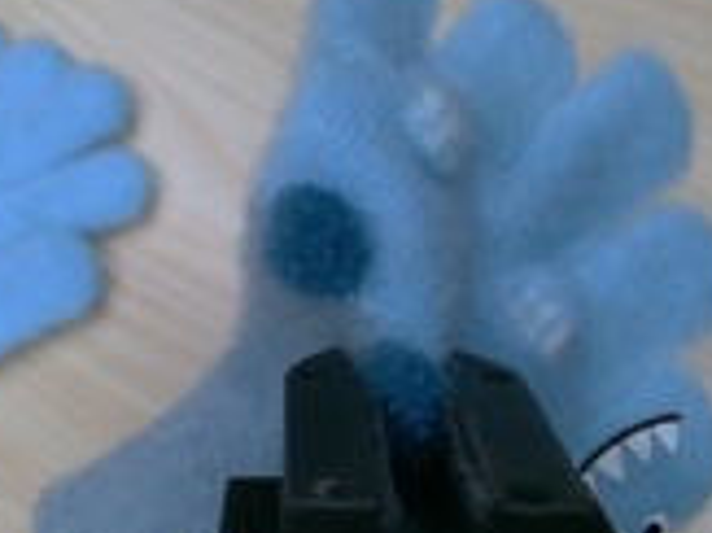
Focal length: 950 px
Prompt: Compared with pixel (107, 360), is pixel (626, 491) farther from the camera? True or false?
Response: False

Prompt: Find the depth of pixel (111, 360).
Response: 8.5 in

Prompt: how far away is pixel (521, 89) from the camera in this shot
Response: 4.1 in

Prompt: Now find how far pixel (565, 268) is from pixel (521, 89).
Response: 0.8 in

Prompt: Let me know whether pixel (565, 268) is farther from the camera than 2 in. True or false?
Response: True

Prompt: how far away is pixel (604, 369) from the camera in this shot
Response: 4.5 in

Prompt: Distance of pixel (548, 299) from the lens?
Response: 4.2 in

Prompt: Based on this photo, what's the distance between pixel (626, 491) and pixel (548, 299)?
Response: 1.0 in

